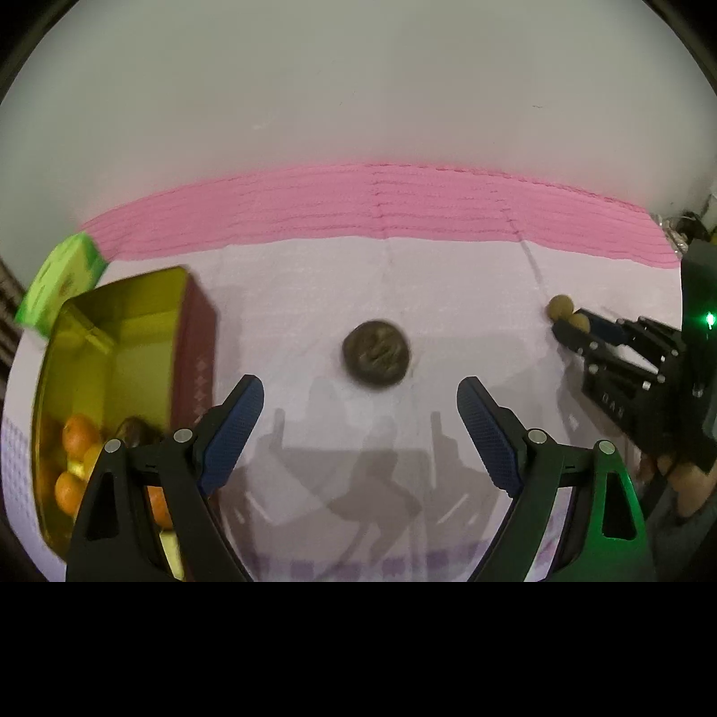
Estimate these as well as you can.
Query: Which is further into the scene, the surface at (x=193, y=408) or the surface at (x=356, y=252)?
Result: the surface at (x=356, y=252)
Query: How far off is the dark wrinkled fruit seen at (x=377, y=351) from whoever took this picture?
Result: 16.0 cm
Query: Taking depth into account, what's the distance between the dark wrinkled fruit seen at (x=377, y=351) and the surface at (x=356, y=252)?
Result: 10.7 cm
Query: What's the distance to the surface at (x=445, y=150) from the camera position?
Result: 32.5 cm
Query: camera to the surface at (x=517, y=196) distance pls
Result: 30.2 cm
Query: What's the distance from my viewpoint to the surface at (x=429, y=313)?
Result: 19.9 cm
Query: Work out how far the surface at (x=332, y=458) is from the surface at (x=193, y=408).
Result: 8.3 cm
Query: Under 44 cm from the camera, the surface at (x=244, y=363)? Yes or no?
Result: yes
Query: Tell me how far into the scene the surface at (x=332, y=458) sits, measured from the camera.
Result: 13.8 cm
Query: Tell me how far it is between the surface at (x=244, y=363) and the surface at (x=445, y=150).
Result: 35.3 cm
